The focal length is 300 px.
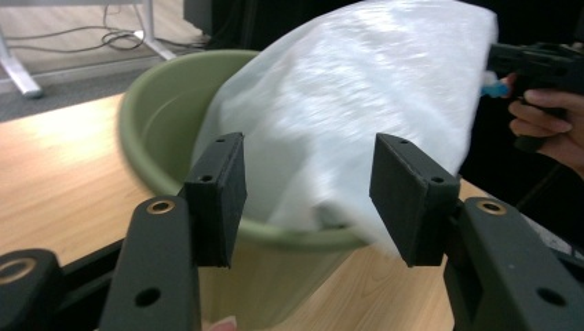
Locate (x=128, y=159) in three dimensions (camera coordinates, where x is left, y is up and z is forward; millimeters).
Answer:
(87, 3, 159)

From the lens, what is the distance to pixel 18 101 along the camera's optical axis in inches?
51.37

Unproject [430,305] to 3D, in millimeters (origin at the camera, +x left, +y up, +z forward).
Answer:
(-167, -169, 359)

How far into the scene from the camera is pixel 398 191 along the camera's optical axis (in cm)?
9.2

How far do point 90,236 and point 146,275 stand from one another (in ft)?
1.10

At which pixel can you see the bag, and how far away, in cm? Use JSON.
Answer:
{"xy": [358, 97], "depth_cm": 18.6}

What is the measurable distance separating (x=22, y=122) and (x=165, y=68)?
0.33 m

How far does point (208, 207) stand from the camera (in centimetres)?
7.6

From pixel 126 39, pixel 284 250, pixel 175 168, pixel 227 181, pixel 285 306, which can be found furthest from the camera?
pixel 126 39

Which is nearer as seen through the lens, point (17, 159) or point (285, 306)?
point (285, 306)

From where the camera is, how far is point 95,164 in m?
0.39

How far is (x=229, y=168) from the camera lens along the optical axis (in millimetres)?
84

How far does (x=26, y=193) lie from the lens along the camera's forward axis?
1.112 ft

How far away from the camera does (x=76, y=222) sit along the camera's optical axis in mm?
328

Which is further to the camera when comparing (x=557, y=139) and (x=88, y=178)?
(x=88, y=178)

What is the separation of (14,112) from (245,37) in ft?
3.67

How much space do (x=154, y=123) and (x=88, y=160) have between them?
0.23m

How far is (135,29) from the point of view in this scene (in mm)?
2014
